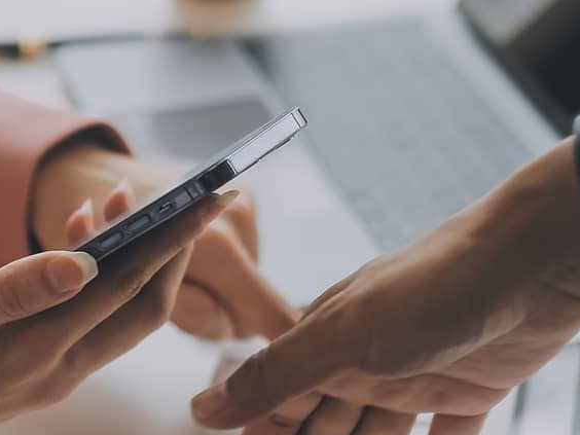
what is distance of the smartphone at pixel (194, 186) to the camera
0.831 metres
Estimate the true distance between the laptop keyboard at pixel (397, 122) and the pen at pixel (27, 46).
0.276 metres
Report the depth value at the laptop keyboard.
1.192 metres
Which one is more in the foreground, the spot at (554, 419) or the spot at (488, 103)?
the spot at (554, 419)
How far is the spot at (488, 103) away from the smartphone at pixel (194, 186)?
0.446 metres
